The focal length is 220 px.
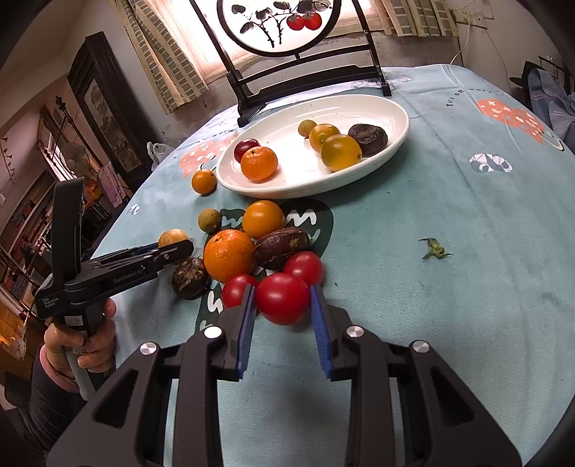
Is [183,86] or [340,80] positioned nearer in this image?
[340,80]

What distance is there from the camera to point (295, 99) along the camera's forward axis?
487mm

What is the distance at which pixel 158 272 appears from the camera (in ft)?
0.778

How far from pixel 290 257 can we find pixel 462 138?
23.2 cm

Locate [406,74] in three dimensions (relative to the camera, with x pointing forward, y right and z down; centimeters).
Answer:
(39.8, 31.7, -41.8)

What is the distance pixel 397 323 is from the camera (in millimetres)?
112

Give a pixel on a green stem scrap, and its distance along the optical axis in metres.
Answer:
[435,250], 0.128 metres

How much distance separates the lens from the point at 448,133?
0.186 metres

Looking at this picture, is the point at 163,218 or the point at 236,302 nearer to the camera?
the point at 236,302

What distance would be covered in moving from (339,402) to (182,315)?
15.3 centimetres

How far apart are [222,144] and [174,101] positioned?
2.798 feet

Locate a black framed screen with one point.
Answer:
(280,36)

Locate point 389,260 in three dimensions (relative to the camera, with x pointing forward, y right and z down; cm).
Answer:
(14.1, 7.2, 1.8)

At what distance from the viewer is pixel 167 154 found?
3.610ft

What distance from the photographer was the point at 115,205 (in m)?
1.633

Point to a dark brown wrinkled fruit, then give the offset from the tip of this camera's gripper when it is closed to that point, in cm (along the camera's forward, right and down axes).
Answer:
[367, 139], offset (7.2, 8.4, -13.4)

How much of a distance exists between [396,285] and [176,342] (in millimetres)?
182

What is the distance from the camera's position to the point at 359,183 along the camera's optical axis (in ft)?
0.667

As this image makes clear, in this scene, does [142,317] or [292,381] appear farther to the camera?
[142,317]

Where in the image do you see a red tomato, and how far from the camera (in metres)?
[283,303], 0.109 metres

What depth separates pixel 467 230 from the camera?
0.123m
